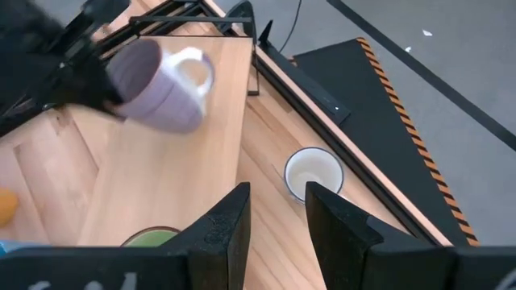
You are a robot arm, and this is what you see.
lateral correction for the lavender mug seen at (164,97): left
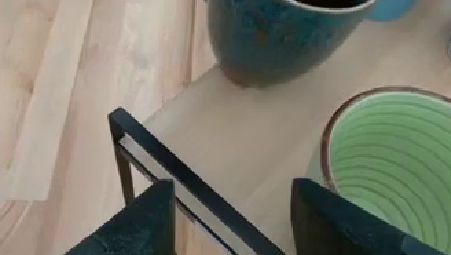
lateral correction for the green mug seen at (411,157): right
